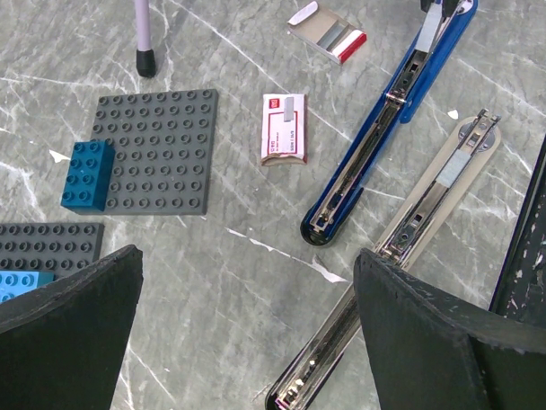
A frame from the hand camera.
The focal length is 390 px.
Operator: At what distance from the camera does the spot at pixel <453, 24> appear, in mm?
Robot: 356 mm
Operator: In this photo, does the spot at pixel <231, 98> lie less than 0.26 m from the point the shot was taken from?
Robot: no
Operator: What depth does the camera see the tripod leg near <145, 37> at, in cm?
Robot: 38.2 cm
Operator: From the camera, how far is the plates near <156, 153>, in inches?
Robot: 14.4 in
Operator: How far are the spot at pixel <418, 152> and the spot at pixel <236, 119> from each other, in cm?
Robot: 16.9 cm
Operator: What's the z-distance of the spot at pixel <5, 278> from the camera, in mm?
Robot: 319 mm
